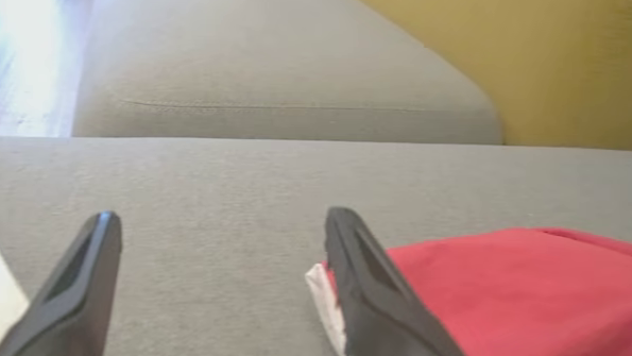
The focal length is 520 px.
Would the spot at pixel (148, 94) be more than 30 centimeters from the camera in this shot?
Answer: Yes
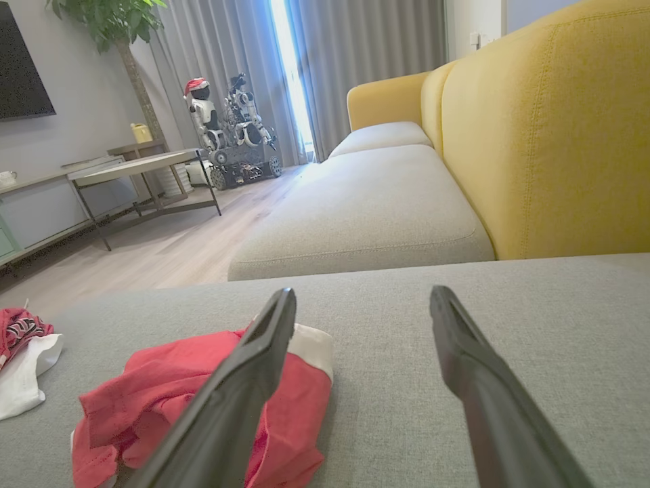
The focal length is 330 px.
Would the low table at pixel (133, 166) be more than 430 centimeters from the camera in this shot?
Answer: No
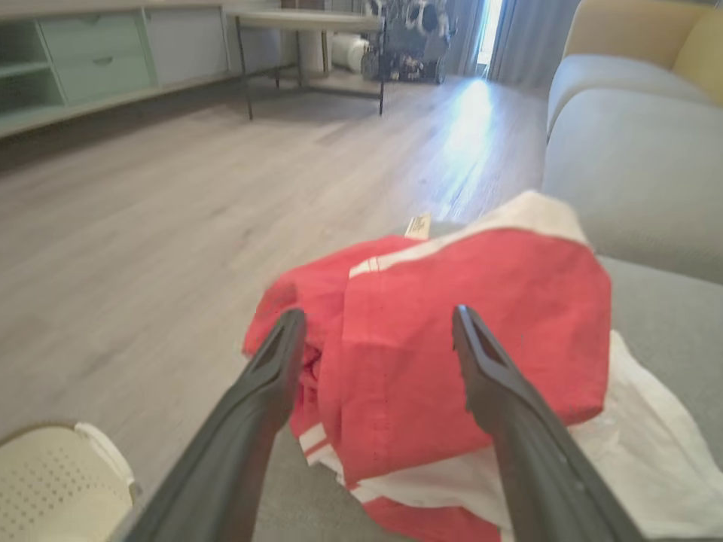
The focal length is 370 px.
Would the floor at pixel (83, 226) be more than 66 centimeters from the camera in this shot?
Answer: Yes
